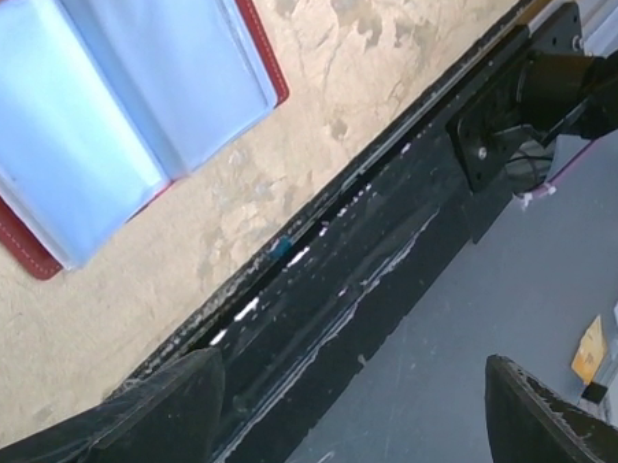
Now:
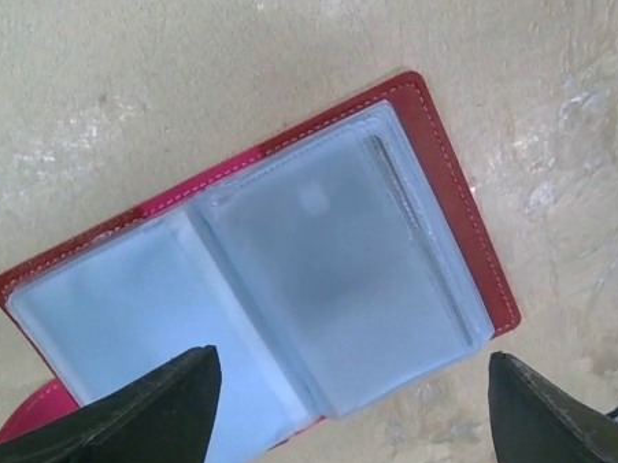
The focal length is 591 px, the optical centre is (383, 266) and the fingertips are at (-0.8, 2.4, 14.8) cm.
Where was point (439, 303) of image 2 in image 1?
[245, 72]
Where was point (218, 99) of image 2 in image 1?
out of view
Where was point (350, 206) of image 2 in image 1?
out of view
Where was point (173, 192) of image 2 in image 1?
out of view
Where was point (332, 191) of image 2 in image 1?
out of view
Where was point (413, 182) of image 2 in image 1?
out of view
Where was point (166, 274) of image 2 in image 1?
[34, 47]
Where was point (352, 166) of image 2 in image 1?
out of view
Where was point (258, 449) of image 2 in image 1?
[116, 224]
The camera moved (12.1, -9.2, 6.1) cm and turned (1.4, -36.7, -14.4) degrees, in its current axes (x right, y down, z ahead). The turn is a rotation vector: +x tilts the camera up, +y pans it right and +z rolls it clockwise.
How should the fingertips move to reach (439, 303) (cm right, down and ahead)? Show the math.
Match in image 1: (245, 72)
Lens distortion: small
Without the rotation = (245, 72) rotated by (-1.4, 36.7, 14.4) degrees = (694, 93)
Parallax in x = 694 - 439 = 255 px
Pixels from centre = 694 - 383 = 311 px
Depth = (focal length * move right - pixels from centre * move ahead) / parallax = (591 * 12.1 - 311 * 6.1) / 255 = (7151.1 - 1897.1) / 255 = 5254 / 255 = 20.6 cm
Right of the camera = (x - centre x) * depth / focal length = (439 - 383) * 20.6 / 591 = 2.0 cm
Down from the camera = (y - centre y) * depth / focal length = (303 - 266) * 20.6 / 591 = 1.3 cm
Offset = (right, down, depth) - fingertips = (2.0, 1.3, 20.6) - (-0.8, 2.4, 14.8) = (2.8, -1.1, 5.8) cm
Is that point where the fingertips would close? no
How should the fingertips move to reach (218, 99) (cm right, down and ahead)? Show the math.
Match in image 1: out of view, so can't triangulate
Depth by eye ~ 18.7 cm
Right of the camera = (x - centre x) * depth / focal length = (218 - 383) * 18.7 / 591 = -5.2 cm
Down from the camera = (y - centre y) * depth / focal length = (99 - 266) * 18.7 / 591 = -5.3 cm
Offset = (right, down, depth) - fingertips = (-5.2, -5.3, 18.7) - (-0.8, 2.4, 14.8) = (-4.4, -7.7, 3.9) cm
Is that point where the fingertips would close? no
